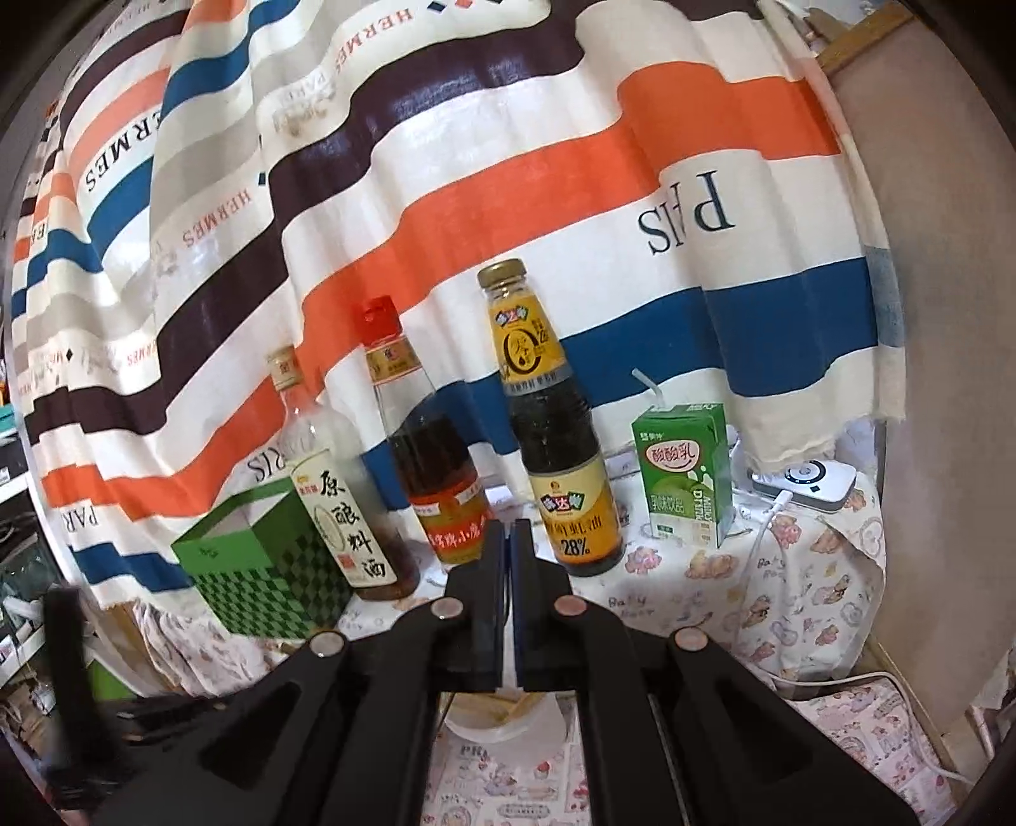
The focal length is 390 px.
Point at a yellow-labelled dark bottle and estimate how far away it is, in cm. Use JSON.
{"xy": [548, 408], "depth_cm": 25.6}
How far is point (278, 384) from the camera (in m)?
0.292
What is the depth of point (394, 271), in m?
0.292
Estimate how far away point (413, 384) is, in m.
0.290
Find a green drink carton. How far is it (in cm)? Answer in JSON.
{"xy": [679, 443], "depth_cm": 25.9}
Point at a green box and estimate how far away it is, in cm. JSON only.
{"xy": [270, 577], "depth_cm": 28.2}
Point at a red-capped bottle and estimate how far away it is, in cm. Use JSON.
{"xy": [435, 469], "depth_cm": 29.5}
